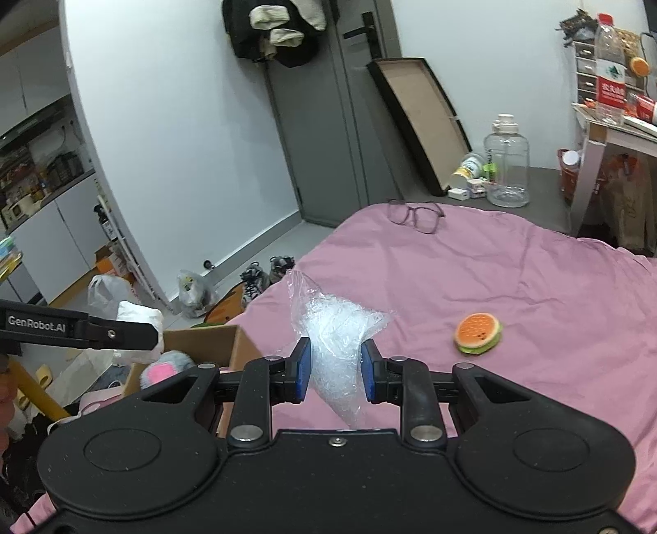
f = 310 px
Find the distance between the burger toy located at (x=477, y=333) and the spot at pixel (x=206, y=316).

About 119.7cm

how far away is the burger toy located at (x=477, y=333) from the camera in this shot

About 34.9cm

Tell me how far into the scene the spot at pixel (x=245, y=108) sits, measured from the camera.

About 134.0cm

